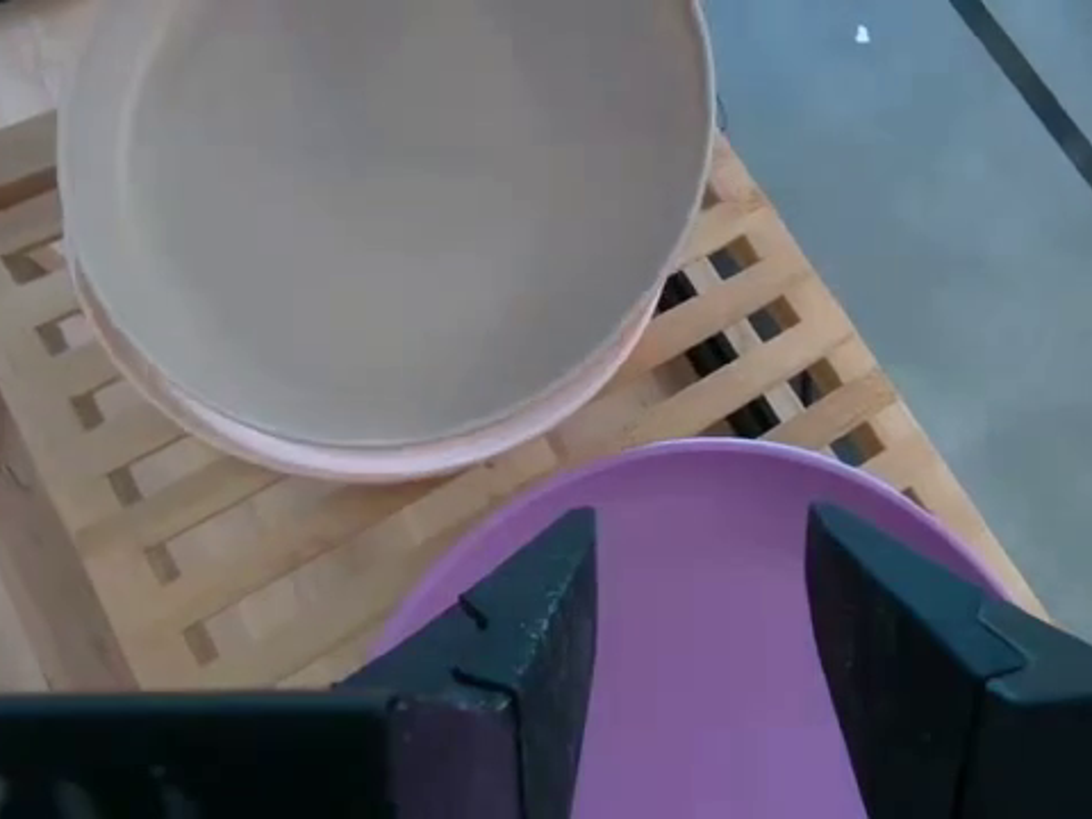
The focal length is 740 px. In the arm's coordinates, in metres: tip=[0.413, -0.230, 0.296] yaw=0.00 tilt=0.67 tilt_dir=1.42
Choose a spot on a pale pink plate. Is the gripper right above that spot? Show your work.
Pale pink plate: at (399, 462)
Going straight down, the gripper lands at: (629, 582)
Error right in the image ≈ -0.065 m
Error up in the image ≈ 0.034 m
Image right, in the arm's axes = (cos(yaw), sin(yaw)) = (cos(0.00), sin(0.00)) = (1.000, 0.000)
Image up, in the arm's axes = (-sin(yaw), cos(yaw)) = (0.000, 1.000)
Move = error right * image right + error up * image up = -0.065 * (1.000, 0.000) + 0.034 * (0.000, 1.000) = (-0.065, 0.034) m
New position = tip + move = (0.413, -0.230) + (-0.065, 0.034) = (0.348, -0.196) m
Distance to move = sqrt((-0.065)^2 + 0.034^2) = 0.073 m
Lined up (within 0.02 m)? 0.073 >= 0.02, so no
